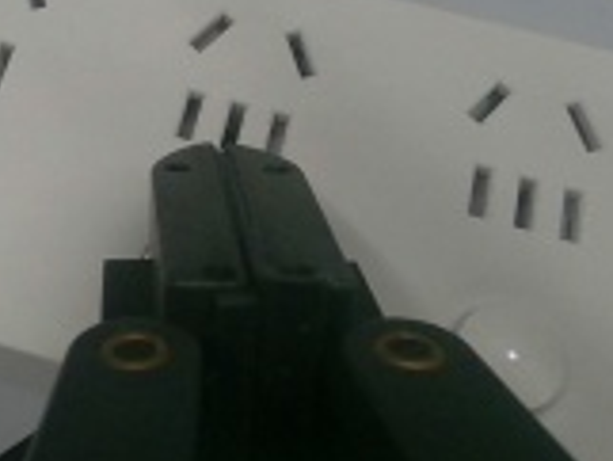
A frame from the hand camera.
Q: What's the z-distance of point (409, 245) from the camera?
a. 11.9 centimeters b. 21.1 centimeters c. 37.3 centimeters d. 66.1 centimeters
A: a
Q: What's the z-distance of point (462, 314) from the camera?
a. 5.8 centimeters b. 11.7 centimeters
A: b
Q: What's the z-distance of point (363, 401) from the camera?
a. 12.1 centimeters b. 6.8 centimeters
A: b
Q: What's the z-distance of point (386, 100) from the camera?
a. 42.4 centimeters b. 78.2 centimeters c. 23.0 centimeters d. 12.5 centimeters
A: d
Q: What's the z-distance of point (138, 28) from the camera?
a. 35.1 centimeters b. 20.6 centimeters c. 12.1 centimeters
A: c
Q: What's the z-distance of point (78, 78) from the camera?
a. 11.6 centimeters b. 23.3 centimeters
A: a
